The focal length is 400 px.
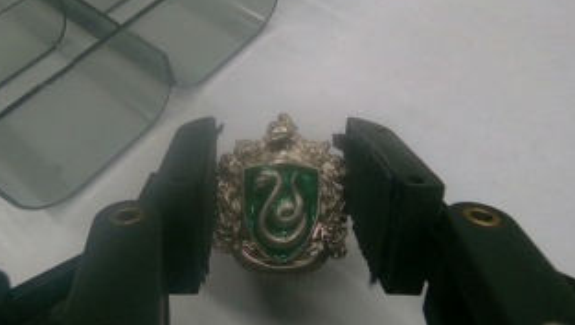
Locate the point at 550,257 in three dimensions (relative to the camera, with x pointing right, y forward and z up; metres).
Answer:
(0.075, 0.124, -0.027)

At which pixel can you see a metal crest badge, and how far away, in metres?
[281, 202], 0.087 metres

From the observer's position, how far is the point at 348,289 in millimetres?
115

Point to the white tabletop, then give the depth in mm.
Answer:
(504, 37), 168 mm

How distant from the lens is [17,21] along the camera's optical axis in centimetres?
15.8

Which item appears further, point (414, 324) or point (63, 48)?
point (63, 48)

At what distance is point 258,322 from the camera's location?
0.357ft

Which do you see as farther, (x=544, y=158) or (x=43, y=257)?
(x=544, y=158)

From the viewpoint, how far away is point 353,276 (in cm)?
11.7

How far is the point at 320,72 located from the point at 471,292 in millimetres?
108

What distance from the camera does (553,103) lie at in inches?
6.01

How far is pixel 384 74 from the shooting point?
0.154m

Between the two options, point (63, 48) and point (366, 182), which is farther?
point (63, 48)

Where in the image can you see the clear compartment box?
[72,65]

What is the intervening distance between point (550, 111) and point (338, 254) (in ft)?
0.359

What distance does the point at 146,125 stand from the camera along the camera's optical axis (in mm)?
135

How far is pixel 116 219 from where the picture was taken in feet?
0.218

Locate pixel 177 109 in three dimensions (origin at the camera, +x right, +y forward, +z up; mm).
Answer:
(-40, 141, 19)

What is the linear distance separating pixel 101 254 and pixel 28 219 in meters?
0.078

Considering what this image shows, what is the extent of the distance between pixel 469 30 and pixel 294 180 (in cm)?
12.4
